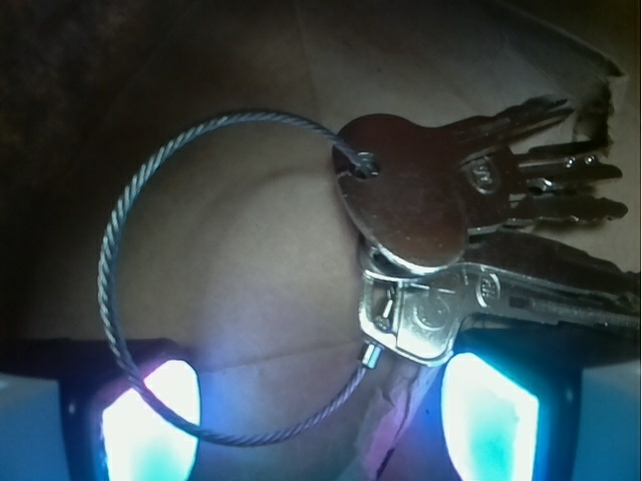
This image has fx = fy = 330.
1. I'd like the distance from the camera to the keys at (472, 252). Measure in cm.
About 6.2 centimetres
2. please estimate depth for the spot at pixel (628, 177)
Measure in cm.
About 6.5 centimetres
3. Tell me how far into the scene the spot at pixel (195, 312) sits, measured from the camera. Measure in cm.
About 6.9 centimetres
